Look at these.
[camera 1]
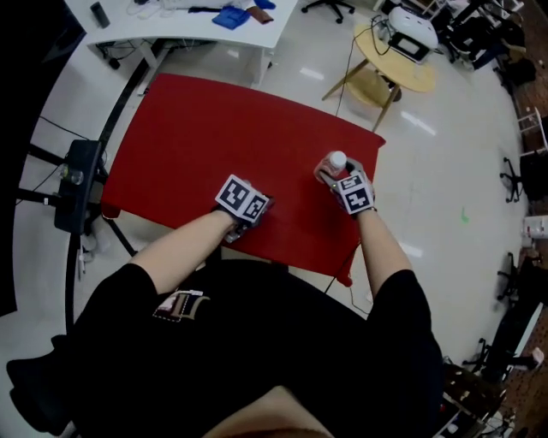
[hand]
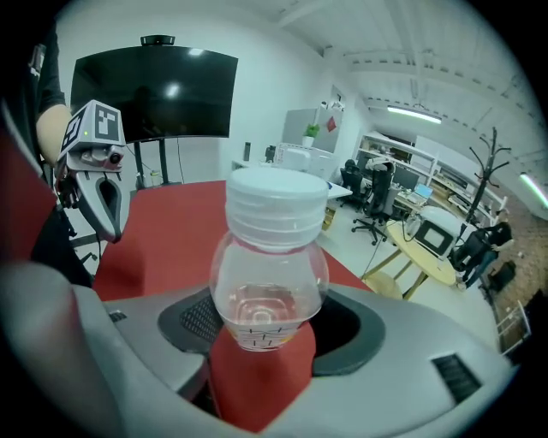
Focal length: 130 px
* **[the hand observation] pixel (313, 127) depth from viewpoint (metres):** 0.90
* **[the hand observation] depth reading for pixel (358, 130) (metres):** 2.59
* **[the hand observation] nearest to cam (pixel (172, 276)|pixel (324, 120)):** pixel (172, 276)
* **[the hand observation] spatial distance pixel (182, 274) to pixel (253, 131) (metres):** 1.62
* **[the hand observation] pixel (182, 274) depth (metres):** 0.23
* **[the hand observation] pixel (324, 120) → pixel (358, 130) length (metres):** 2.40
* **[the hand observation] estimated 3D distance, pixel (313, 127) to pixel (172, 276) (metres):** 1.22
